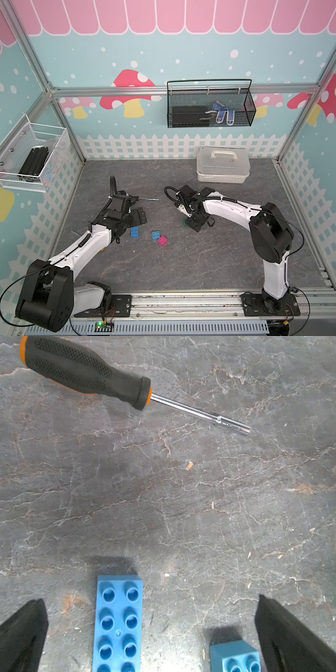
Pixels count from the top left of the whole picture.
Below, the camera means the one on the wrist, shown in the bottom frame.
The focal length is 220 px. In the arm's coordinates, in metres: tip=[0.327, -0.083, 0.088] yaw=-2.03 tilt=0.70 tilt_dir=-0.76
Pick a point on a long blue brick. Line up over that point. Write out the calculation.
Long blue brick: at (117, 633)
Where the gripper would land: (127, 588)
Error right in the image ≈ -0.005 m
Error up in the image ≈ -0.027 m
Image right, in the arm's axes = (cos(yaw), sin(yaw)) = (cos(-2.03), sin(-2.03)) = (-0.443, -0.896)
Image up, in the arm's axes = (-sin(yaw), cos(yaw)) = (0.896, -0.443)
Move = error right × image right + error up × image up = -0.005 × (-0.443, -0.896) + (-0.027) × (0.896, -0.443) = (-0.022, 0.016) m
Target = tip + move = (0.327, -0.083) + (-0.022, 0.016) = (0.305, -0.067) m
Distance to move = √((-0.022)² + 0.016²) = 0.027 m
Lined up before moving (within 0.02 m)? 0.027 ≥ 0.02, so no
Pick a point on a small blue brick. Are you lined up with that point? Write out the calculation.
Small blue brick: at (235, 667)
Where the gripper would land: (127, 588)
Error right in the image ≈ 0.079 m
Error up in the image ≈ -0.054 m
Image right, in the arm's axes = (cos(yaw), sin(yaw)) = (cos(-2.03), sin(-2.03)) = (-0.443, -0.896)
Image up, in the arm's axes = (-sin(yaw), cos(yaw)) = (0.896, -0.443)
Move = error right × image right + error up × image up = 0.079 × (-0.443, -0.896) + (-0.054) × (0.896, -0.443) = (-0.083, -0.047) m
Target = tip + move = (0.327, -0.083) + (-0.083, -0.047) = (0.244, -0.130) m
Distance to move = √((-0.083)² + (-0.047)²) = 0.095 m
Lined up (within 0.02 m)? 0.095 ≥ 0.02, so no
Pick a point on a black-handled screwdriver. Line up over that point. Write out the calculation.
Black-handled screwdriver: at (84, 367)
Where the gripper would land: (127, 588)
Error right in the image ≈ -0.035 m
Error up in the image ≈ 0.142 m
Image right, in the arm's axes = (cos(yaw), sin(yaw)) = (cos(-2.03), sin(-2.03)) = (-0.443, -0.896)
Image up, in the arm's axes = (-sin(yaw), cos(yaw)) = (0.896, -0.443)
Move = error right × image right + error up × image up = -0.035 × (-0.443, -0.896) + 0.142 × (0.896, -0.443) = (0.143, -0.032) m
Target = tip + move = (0.327, -0.083) + (0.143, -0.032) = (0.470, -0.115) m
Distance to move = √(0.143² + (-0.032)²) = 0.147 m
Lined up before moving (within 0.02 m)? 0.147 ≥ 0.02, so no
